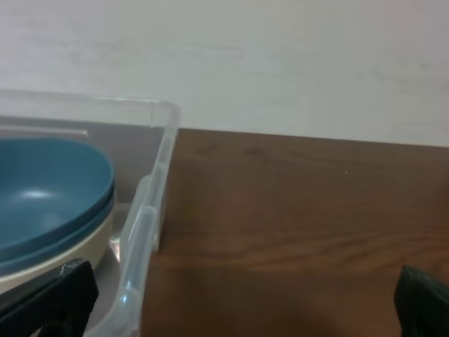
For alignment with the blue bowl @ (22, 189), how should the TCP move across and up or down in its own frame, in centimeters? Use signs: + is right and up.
[-22.3, -7.6]
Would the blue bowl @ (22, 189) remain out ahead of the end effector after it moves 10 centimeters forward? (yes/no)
yes
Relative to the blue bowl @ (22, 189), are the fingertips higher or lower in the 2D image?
lower
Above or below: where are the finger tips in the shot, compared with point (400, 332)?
above
